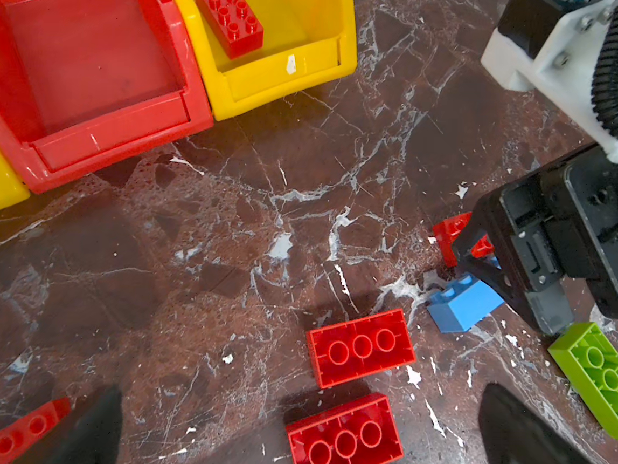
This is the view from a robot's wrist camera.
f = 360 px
If a laser pointer held at the red lego near (357, 348) put its dot on the blue lego near (469, 299), in which direction across the image was it shining, left or right? right
If this photo were rotated 90 degrees counterclockwise, would the blue lego near (469, 299) end up nearer the top or bottom? top
